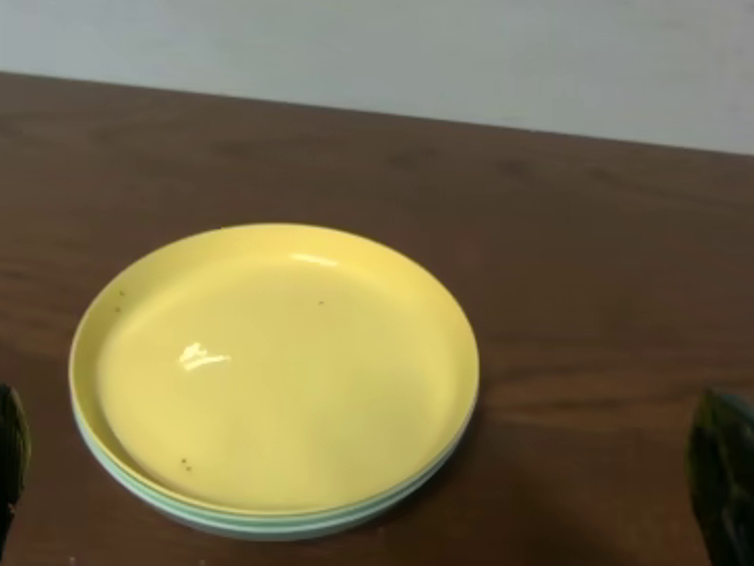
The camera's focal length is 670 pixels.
Left or right of the claw is the yellow plate seen at column 273, row 360?
Answer:
Left.
Along the direction of approach, how far does the yellow plate seen at column 273, row 360 lie ahead of the tips?
Answer:
19.4 cm.
